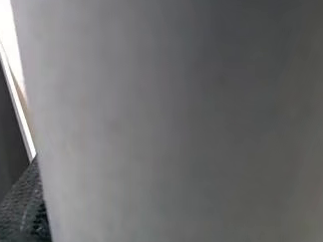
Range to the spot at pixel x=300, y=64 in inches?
1.8 inches.

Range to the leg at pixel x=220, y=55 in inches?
1.8 inches.

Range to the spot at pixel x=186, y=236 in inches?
2.3 inches.

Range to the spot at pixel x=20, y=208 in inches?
2.6 inches.

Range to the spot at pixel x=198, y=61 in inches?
1.8 inches.

